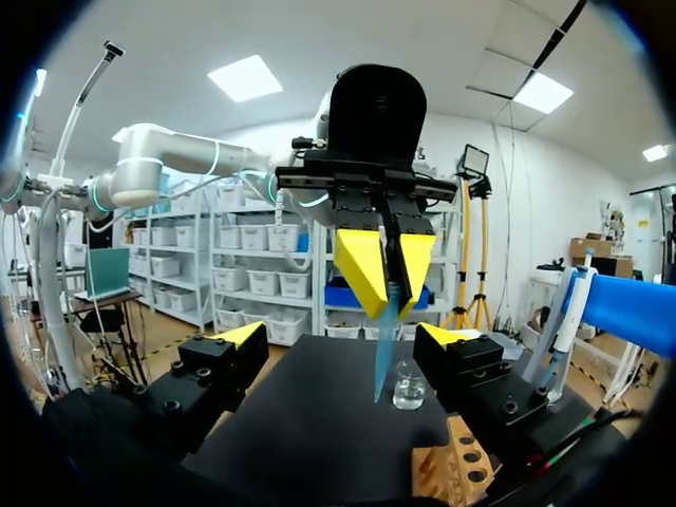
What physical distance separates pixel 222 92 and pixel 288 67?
84.0 cm

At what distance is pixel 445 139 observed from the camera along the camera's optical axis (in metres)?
2.14

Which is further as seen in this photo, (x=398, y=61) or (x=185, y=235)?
(x=185, y=235)

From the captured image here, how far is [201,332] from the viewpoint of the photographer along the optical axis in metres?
2.02

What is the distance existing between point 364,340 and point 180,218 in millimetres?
3203

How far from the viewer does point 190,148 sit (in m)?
0.40

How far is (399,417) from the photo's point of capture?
29.8 cm

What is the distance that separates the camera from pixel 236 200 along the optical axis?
6.576ft

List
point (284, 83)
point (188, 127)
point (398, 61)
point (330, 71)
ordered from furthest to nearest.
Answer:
1. point (188, 127)
2. point (284, 83)
3. point (330, 71)
4. point (398, 61)

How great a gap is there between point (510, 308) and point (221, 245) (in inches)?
131.58

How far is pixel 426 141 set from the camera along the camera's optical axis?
2.18m

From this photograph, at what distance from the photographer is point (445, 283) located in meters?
2.06

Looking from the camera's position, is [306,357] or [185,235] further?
[185,235]

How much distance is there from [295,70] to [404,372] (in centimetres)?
228.1

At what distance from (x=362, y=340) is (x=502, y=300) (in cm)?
226.7

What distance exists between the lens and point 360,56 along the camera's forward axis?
136.5cm

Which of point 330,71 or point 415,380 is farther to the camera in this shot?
point 330,71

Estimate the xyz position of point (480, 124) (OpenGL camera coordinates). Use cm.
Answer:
(169.4, 152.1, -205.2)

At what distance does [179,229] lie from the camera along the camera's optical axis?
2090 mm

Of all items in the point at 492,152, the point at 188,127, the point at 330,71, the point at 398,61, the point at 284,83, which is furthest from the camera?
the point at 188,127

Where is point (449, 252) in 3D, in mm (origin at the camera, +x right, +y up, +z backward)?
(1045, -53, -2011)

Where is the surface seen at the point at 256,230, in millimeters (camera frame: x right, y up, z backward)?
(-798, 155, -1950)

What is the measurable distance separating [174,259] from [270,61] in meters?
2.72
